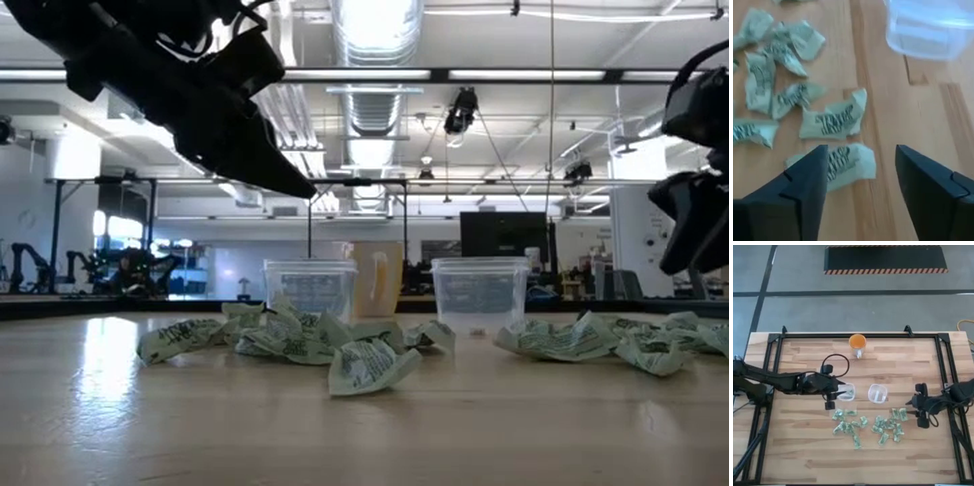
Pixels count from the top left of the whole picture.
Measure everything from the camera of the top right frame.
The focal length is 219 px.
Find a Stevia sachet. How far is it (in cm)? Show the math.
Position in the image: (833, 163)
Edge pixels: (845, 145), (853, 182)
Apparent size = √((853 − 845)² + (182 − 145)²) = 38 px
Real size ≈ 2.5 cm
Depth = focal length × real size ÷ apparent size = 219 × 2.5 ÷ 38 = 14.4 cm
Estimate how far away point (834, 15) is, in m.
0.215
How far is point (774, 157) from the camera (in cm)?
15.9
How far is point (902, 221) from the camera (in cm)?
14.2
